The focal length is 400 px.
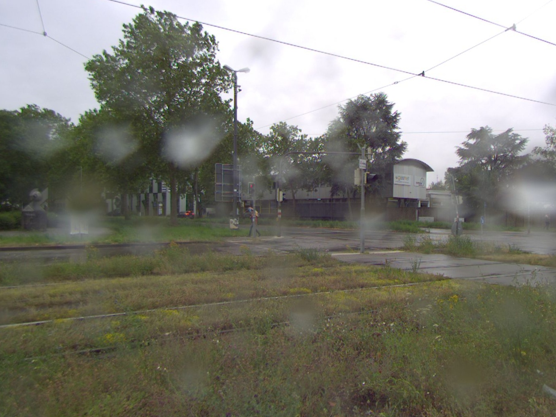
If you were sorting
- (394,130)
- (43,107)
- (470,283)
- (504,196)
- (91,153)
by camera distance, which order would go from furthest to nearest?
(43,107) > (504,196) > (394,130) > (91,153) > (470,283)

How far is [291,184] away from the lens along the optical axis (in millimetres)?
62959

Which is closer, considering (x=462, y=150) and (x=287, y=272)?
(x=287, y=272)

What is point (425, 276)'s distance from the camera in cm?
861

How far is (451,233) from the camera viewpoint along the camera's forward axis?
15.1 meters

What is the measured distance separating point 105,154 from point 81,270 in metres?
27.7

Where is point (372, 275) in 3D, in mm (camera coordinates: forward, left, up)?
(8645, -2080, -1406)

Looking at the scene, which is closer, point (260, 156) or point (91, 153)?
point (91, 153)

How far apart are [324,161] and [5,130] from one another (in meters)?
35.7

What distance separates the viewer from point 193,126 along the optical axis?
31.2 m

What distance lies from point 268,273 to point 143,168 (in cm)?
3672

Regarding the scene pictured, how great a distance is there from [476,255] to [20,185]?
5099 centimetres

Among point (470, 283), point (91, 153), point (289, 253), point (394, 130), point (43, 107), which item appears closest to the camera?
point (470, 283)

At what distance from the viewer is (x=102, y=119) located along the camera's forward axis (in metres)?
38.6

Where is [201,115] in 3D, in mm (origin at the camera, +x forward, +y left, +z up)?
(30571, 5638, 6692)

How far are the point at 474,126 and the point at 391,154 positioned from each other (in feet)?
101

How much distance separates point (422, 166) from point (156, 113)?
4167cm

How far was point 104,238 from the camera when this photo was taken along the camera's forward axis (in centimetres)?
1634

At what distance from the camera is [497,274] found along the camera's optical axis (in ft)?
29.1

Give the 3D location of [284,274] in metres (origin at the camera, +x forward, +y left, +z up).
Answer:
(8.64, -0.15, -1.36)

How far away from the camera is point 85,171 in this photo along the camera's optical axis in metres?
40.4

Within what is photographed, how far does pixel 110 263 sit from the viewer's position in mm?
9379

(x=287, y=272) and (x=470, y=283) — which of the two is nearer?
(x=470, y=283)
